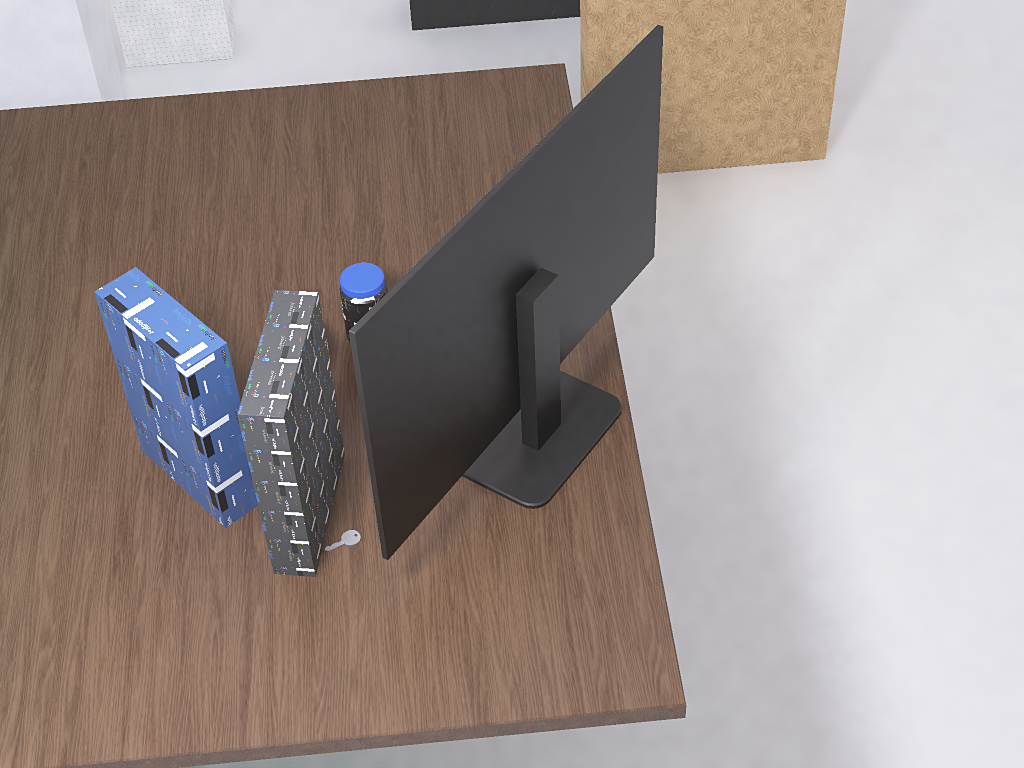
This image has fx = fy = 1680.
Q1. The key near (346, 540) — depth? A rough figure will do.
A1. 2.1 metres.

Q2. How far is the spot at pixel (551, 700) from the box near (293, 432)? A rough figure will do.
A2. 0.4 metres.

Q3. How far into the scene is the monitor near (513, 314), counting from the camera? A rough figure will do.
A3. 2.0 metres.

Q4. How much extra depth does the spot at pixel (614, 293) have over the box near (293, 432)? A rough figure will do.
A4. 0.4 metres.

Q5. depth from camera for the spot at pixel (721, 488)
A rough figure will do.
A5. 3.0 metres.

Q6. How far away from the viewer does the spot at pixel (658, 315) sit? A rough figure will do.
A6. 3.3 metres.

